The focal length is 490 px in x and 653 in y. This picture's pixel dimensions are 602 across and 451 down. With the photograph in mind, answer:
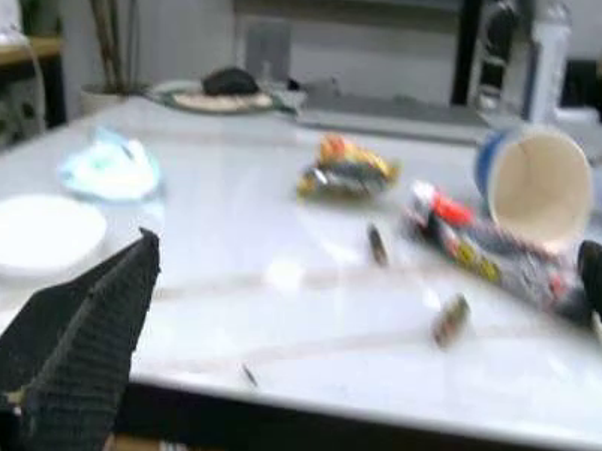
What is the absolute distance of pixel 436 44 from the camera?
2540 mm

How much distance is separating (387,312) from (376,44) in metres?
2.396

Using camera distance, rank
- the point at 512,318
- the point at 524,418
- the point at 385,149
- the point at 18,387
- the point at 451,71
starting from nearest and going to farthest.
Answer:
1. the point at 18,387
2. the point at 524,418
3. the point at 512,318
4. the point at 385,149
5. the point at 451,71

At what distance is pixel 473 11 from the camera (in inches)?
68.37

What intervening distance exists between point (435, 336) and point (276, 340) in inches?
4.08

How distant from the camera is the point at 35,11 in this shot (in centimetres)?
270.2

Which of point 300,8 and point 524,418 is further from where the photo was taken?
point 300,8

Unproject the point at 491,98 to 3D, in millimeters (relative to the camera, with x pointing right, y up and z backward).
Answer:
(450, 224, -1128)

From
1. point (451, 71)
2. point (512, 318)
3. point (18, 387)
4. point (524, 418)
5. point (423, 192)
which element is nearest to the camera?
point (18, 387)

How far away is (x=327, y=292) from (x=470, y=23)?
63.60 inches

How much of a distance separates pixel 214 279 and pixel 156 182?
17.1cm

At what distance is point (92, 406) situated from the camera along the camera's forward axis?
0.292ft

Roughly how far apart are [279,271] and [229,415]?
0.121 meters

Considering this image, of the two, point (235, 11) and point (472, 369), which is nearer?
point (472, 369)

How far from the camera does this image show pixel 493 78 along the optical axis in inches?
43.86

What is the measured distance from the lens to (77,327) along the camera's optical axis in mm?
84

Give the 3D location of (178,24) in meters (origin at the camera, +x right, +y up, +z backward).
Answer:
(-0.666, 0.825, -2.703)

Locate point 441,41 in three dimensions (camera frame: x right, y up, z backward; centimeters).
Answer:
(73.8, 72.3, -253.4)

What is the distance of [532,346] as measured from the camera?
1.042 feet

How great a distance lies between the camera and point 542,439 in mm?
252

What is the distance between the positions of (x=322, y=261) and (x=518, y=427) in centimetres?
18.6

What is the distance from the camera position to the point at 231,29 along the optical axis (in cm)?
266.9

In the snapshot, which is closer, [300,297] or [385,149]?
[300,297]
